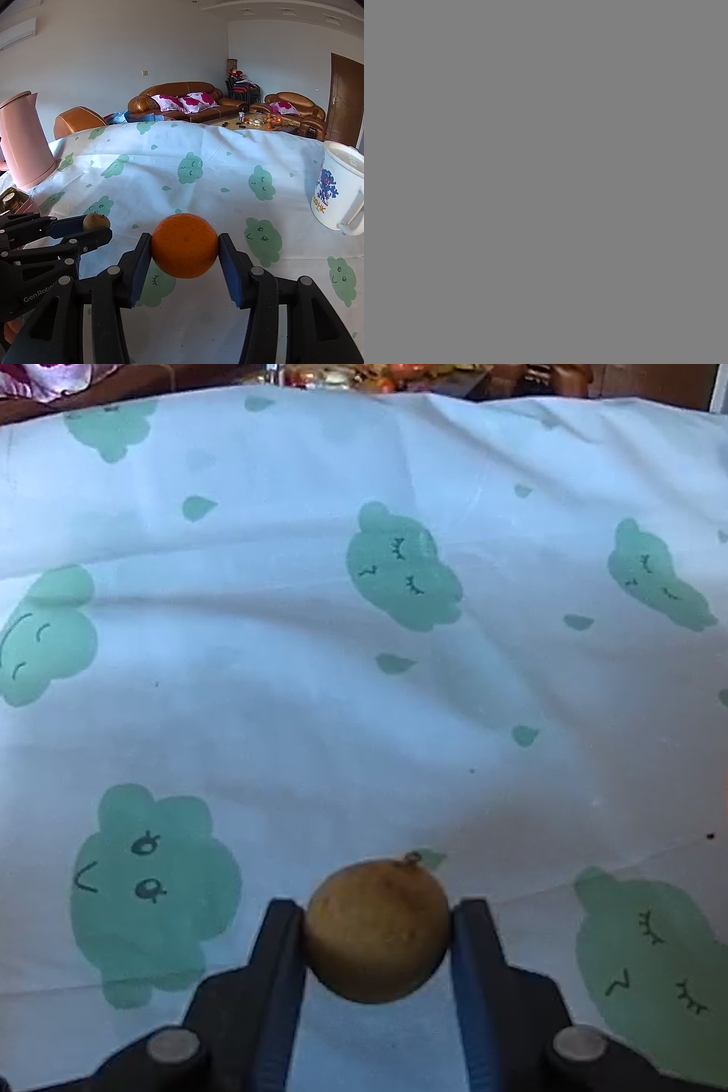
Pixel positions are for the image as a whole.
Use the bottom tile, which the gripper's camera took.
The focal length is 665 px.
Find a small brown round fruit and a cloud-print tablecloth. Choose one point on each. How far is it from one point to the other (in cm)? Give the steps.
Small brown round fruit: at (375, 930), depth ≈ 10.4 cm
Cloud-print tablecloth: at (222, 684), depth ≈ 21.0 cm
Gap in the image plane ≈ 7.1 cm
Depth gap = 21.0 − 10.4 = 10.6 cm
Straight-line distance = √(gap in the image plane² + depth gap²) = √(7.1² + 10.6²) = 12.8 cm
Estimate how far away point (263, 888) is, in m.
0.157
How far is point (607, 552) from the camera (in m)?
0.287
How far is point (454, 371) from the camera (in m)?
1.938
